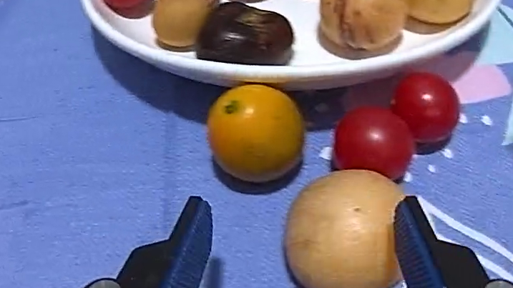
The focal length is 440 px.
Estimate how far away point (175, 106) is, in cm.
20.5
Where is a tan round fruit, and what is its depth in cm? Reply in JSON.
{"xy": [338, 229], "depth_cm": 12.9}
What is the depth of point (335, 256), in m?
0.128
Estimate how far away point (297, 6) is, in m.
0.247
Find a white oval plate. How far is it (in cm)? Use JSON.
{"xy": [314, 68], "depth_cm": 16.6}
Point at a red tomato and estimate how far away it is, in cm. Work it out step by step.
Pixel: (373, 139)
Endpoints: (335, 134), (414, 148)
Apparent span = √((414 − 335)² + (148 − 134)²) = 80 px
Real span ≈ 3.1 cm
Distance = focal length × real span / apparent span = 440 × 3.1 / 80 = 17.1 cm
